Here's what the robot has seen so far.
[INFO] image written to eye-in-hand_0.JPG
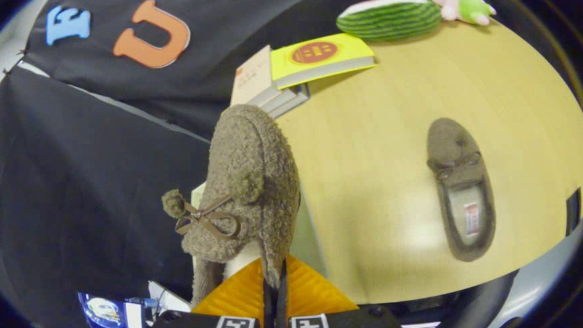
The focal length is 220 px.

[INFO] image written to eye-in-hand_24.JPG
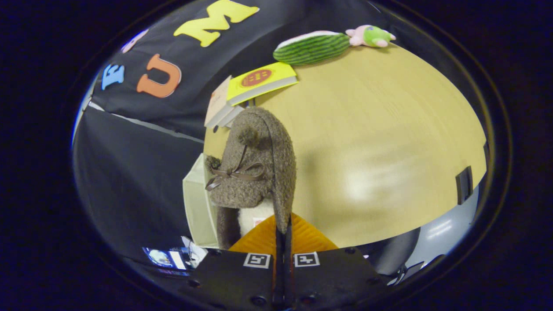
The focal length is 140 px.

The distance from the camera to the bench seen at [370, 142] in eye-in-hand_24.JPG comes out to 10.3 inches.
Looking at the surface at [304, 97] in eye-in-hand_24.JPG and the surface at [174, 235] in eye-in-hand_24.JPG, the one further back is the surface at [174, 235] in eye-in-hand_24.JPG.
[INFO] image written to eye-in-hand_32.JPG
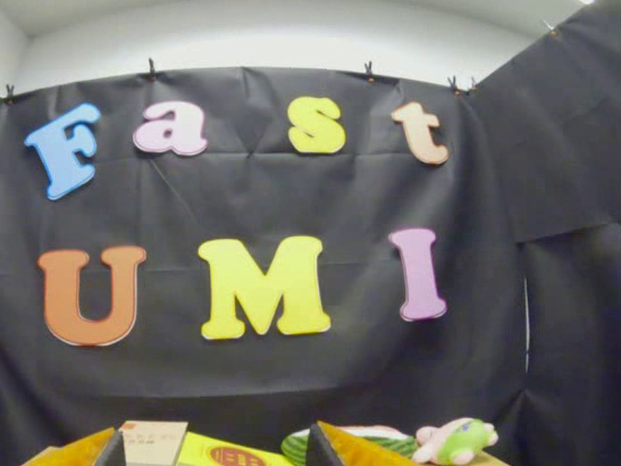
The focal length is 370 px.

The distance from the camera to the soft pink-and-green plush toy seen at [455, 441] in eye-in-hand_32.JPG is 25.2 inches.
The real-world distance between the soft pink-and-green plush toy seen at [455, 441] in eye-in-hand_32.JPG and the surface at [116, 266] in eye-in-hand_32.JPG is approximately 39.8 inches.
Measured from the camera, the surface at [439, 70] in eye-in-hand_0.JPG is 13.5 inches away.
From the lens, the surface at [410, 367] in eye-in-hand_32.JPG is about 40.4 inches away.
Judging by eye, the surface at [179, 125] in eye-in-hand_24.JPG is 36.3 inches from the camera.
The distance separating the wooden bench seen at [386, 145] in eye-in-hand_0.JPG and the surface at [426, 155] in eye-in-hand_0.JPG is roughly 3.3 inches.
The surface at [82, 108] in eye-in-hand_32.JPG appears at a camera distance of 42.7 inches.
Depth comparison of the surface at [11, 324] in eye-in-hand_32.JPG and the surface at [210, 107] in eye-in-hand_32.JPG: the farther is the surface at [210, 107] in eye-in-hand_32.JPG.
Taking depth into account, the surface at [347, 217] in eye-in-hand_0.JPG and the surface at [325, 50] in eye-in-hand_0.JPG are 18.6 inches apart.
